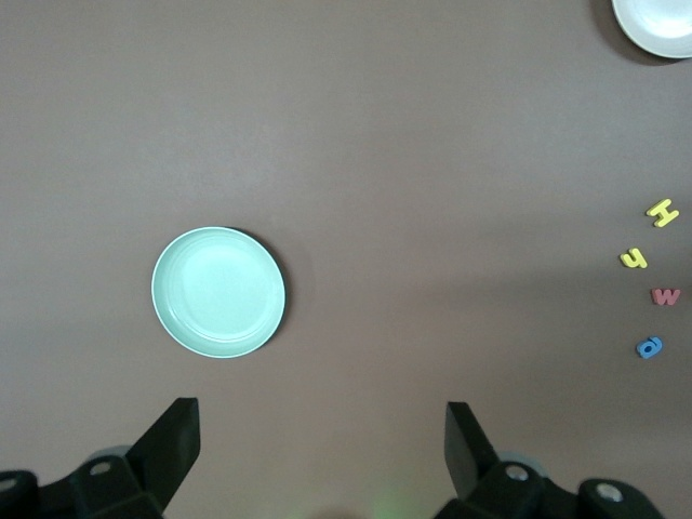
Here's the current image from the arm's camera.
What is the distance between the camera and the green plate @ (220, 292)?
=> 63.7 cm.
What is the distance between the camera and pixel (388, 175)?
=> 60.1 cm.
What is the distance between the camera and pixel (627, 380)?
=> 64.3 cm.
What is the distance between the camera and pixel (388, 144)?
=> 59.3 cm.
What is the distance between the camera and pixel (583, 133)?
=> 58.1 cm.
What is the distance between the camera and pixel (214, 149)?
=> 60.3 cm.
